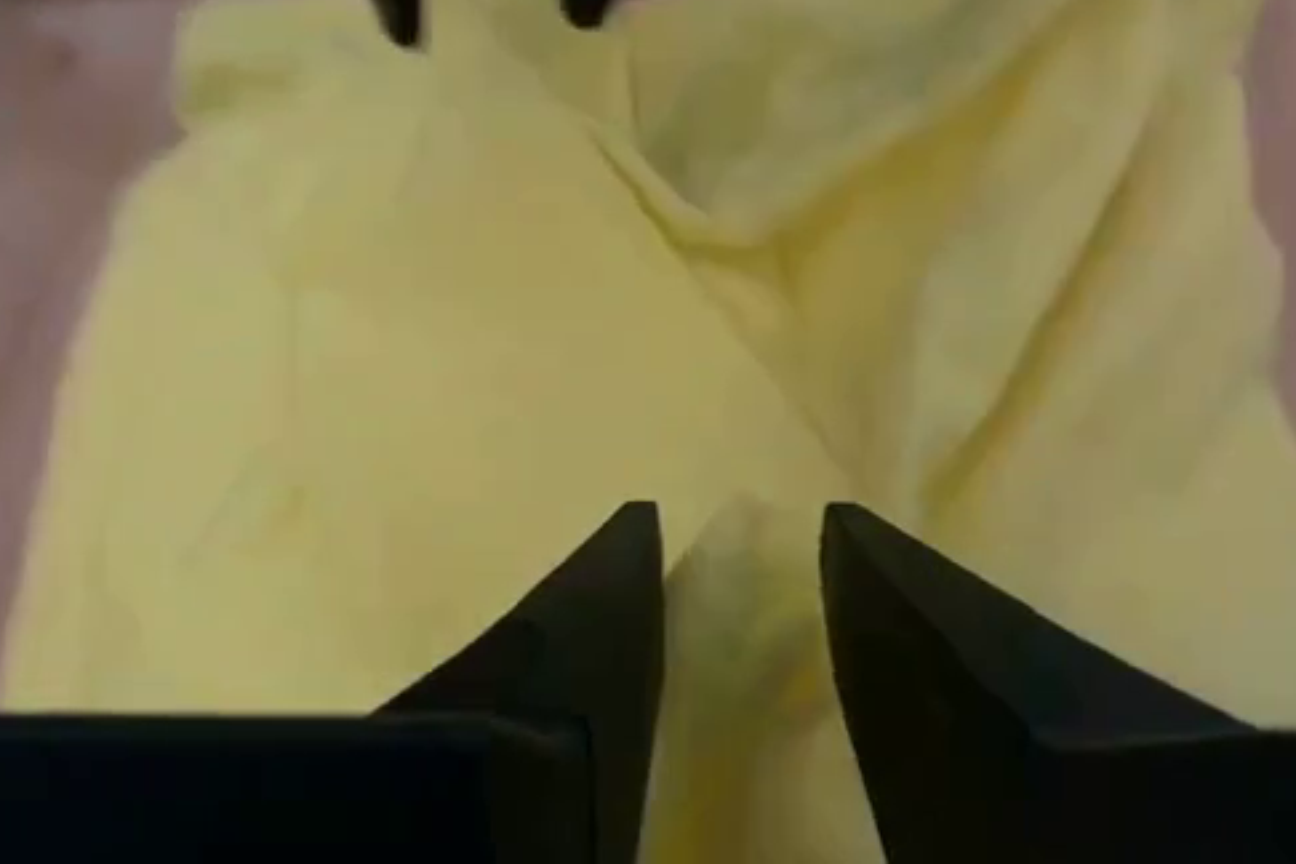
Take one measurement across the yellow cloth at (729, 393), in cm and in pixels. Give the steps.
Physical size ≈ 27.7 cm
Edges: (55, 431), (1272, 364)
Size in pixels = √((1272 - 55)² + (431 - 364)²) = 1219 px
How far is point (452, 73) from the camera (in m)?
0.237
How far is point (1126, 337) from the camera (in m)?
0.164
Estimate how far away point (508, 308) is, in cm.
20.2
